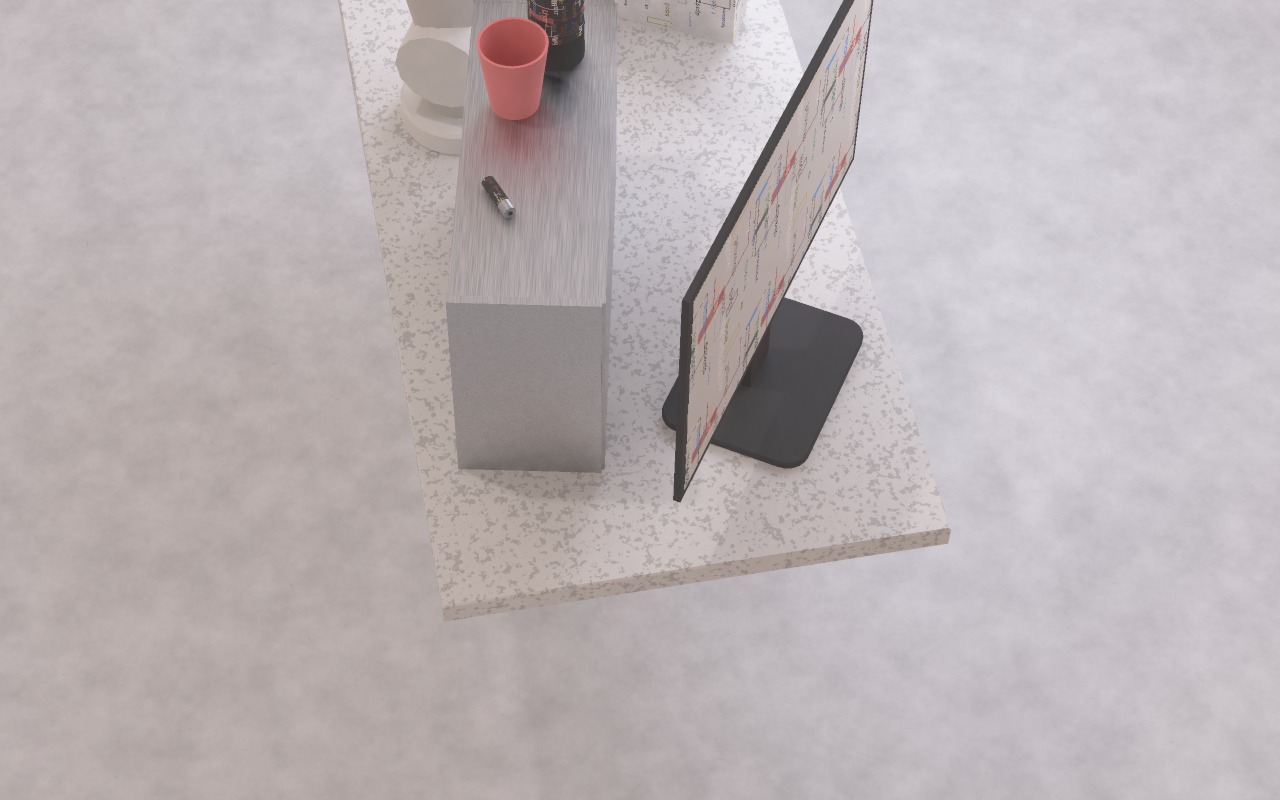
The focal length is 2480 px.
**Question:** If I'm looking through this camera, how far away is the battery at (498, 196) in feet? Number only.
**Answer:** 8.2

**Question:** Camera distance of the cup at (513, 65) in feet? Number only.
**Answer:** 8.5

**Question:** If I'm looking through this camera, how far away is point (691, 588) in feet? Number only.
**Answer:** 10.9

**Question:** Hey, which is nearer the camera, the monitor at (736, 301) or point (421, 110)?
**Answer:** monitor at (736, 301)

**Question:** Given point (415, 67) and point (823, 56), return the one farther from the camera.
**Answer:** point (415, 67)

